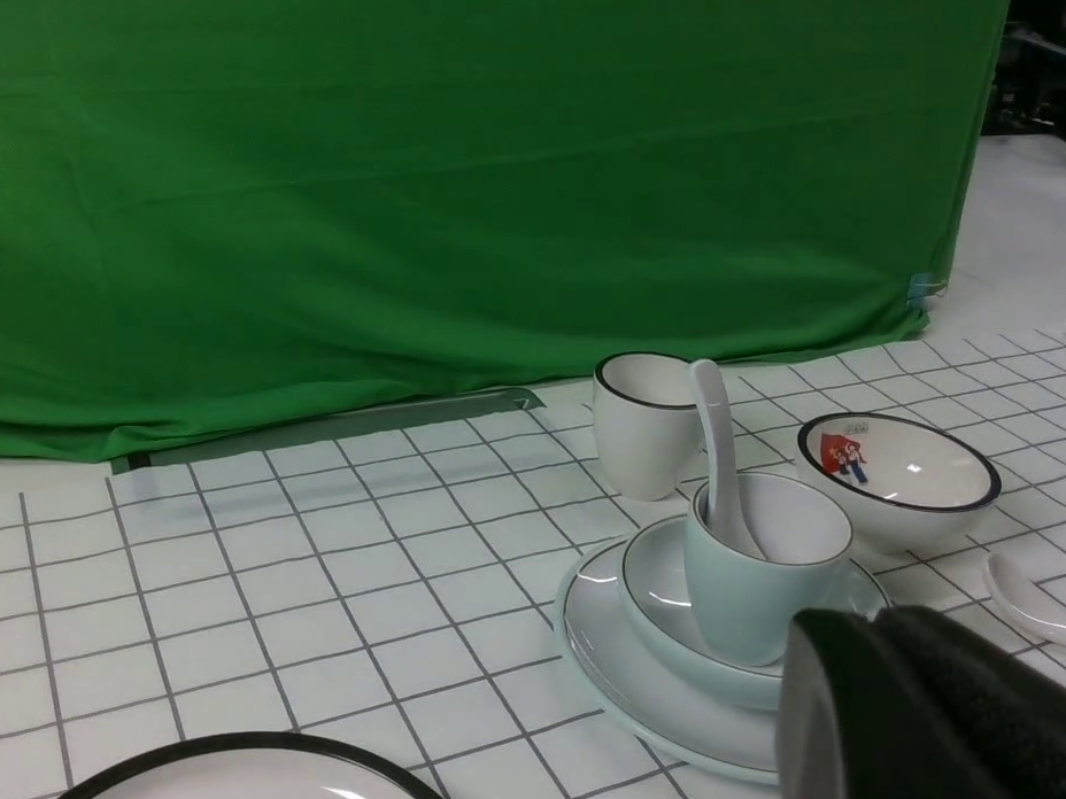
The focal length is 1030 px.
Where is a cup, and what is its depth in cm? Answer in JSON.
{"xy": [646, 419], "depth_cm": 60.6}
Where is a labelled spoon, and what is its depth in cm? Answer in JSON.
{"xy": [1019, 597], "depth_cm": 57.8}
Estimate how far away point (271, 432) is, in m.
0.683
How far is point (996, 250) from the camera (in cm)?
116.5
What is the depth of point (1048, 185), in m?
1.438
